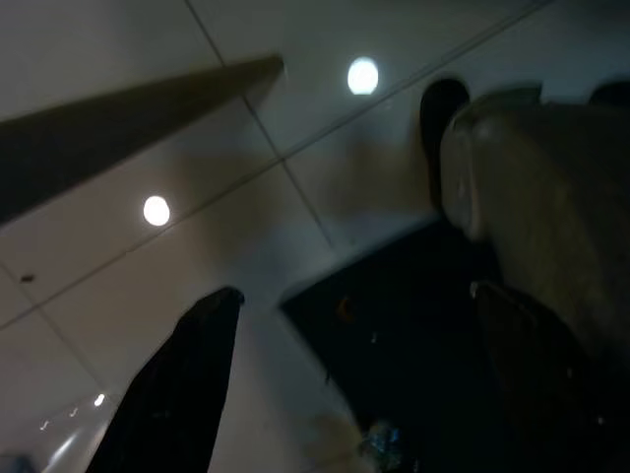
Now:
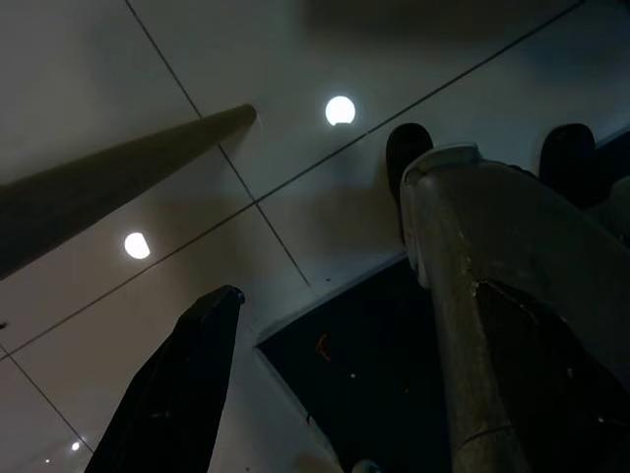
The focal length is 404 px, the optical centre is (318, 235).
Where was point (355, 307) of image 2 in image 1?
[380, 271]
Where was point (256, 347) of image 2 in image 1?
[278, 308]
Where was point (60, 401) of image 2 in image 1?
[85, 355]
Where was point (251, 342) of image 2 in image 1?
[273, 302]
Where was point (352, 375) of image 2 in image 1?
[373, 341]
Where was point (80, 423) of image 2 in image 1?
[104, 378]
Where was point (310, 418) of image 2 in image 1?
[330, 378]
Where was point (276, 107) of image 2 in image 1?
[305, 60]
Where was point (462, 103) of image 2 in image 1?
[502, 58]
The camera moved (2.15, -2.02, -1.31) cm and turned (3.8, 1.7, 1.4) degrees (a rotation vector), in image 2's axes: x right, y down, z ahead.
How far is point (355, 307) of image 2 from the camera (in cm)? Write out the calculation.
Match in image 1: (380, 271)
Lens distortion: small
Without the rotation = (380, 271) rotated by (-3.8, -1.7, -1.4) degrees = (369, 297)
Parallax in x = 369 − 355 = 14 px
Pixels from centre = 369 − 318 = 51 px
Depth = (focal length × move right − pixels from centre × move ahead) ÷ parallax = (404 × 2.15 − 51 × (-1.31)) ÷ 14 = (868.6 − (-66.81)) ÷ 14 = 935.41 ÷ 14 = 66.8 cm
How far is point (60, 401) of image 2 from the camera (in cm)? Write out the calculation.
Match in image 1: (85, 355)
Lens distortion: small
Without the rotation = (85, 355) rotated by (-3.8, -1.7, -1.4) degrees = (67, 393)
Parallax in y = 393 − 401 = -8 px, too small to triangulate
Depth ≈ 74.9 cm
